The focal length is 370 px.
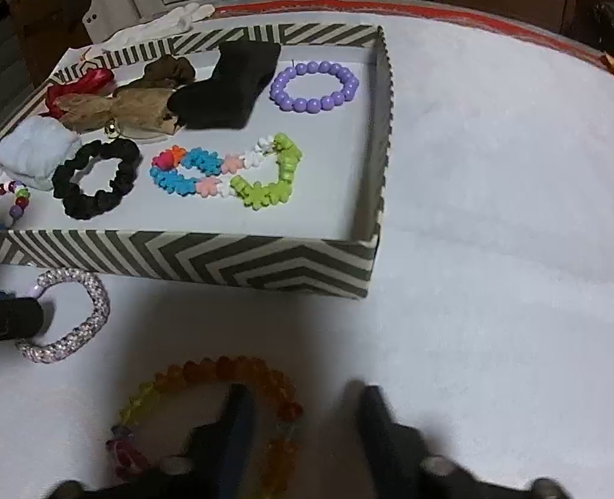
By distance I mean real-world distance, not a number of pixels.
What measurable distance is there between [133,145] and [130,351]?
0.437ft

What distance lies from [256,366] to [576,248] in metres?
0.171

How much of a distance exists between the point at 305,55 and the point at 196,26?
0.238 m

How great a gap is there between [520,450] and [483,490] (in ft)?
0.210

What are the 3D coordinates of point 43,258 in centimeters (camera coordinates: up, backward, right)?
(0.0, -16.1, -14.1)

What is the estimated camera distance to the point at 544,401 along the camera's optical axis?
0.114 metres

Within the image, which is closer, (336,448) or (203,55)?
(336,448)

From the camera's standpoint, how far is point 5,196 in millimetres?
226

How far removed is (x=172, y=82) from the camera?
10.63 inches

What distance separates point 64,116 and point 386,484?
12.28 inches

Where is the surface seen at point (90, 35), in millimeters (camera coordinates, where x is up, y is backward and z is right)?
(635, -788, -598)

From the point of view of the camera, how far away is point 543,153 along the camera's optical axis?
8.17 inches

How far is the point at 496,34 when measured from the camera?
1.179 feet

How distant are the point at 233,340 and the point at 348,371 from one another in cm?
4.6

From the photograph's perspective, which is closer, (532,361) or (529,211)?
(532,361)

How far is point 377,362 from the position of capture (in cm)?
13.1

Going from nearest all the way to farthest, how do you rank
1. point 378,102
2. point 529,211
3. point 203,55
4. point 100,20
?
point 529,211
point 378,102
point 203,55
point 100,20

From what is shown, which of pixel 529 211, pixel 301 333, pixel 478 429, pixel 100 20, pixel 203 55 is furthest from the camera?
pixel 100 20

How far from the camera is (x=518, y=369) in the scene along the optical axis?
4.87 inches

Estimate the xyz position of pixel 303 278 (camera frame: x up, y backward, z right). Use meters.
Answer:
(-0.011, -0.140, -0.002)

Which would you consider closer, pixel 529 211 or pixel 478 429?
pixel 478 429

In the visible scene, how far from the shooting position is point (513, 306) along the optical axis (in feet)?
0.463

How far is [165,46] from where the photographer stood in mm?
283
